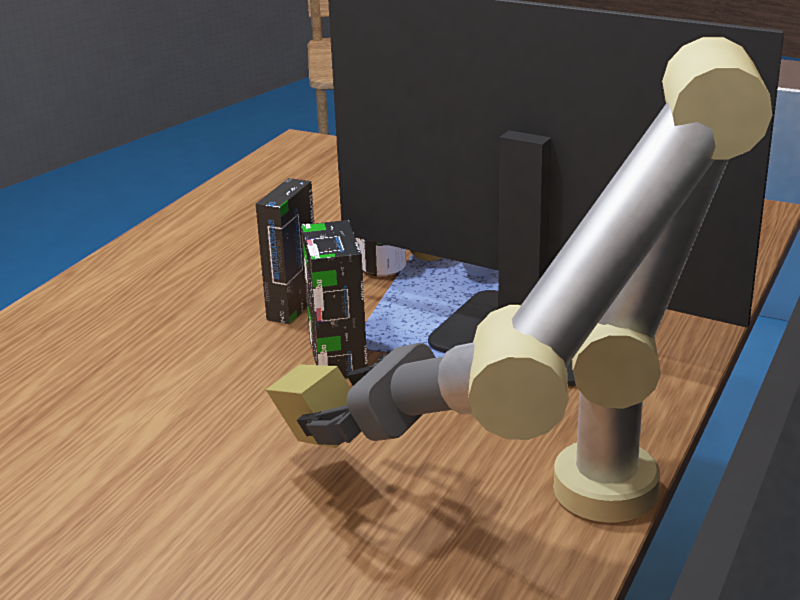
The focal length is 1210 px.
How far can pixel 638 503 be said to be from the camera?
4.017 ft

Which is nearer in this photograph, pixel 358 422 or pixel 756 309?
pixel 358 422

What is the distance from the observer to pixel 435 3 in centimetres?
142.2

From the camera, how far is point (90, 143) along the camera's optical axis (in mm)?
4108

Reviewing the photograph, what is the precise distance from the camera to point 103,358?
1557 millimetres

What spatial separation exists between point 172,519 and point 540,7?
0.686m

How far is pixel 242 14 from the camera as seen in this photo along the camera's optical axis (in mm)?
4466

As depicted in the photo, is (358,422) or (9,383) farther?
(9,383)

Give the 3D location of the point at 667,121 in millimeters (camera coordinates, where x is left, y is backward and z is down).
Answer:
(-230, -1043, -153)

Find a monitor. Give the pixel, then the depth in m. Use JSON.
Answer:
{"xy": [524, 139], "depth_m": 1.413}

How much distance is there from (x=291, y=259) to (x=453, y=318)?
0.227m

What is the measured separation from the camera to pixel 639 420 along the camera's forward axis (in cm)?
121.4

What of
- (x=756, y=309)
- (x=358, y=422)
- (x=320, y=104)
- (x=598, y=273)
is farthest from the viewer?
(x=320, y=104)

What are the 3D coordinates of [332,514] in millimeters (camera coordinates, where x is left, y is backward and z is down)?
(70, -1260, 223)

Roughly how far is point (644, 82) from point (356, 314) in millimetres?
429

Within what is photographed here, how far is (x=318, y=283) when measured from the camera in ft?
4.681

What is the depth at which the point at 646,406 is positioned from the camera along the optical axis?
142.0cm

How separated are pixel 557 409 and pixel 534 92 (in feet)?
1.692
